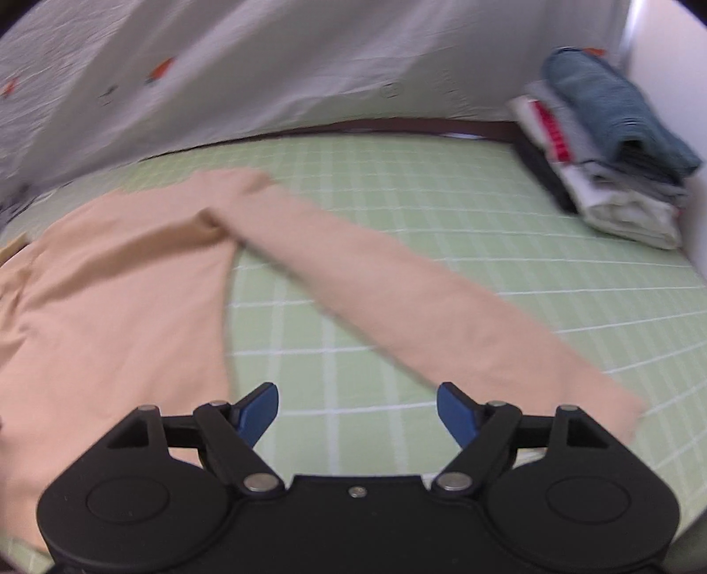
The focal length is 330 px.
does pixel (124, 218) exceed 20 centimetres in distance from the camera yes
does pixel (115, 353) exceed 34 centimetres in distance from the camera no
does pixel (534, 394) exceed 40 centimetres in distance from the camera no
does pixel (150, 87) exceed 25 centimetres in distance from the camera yes
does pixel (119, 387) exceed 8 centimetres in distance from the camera yes
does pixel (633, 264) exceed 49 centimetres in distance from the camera no
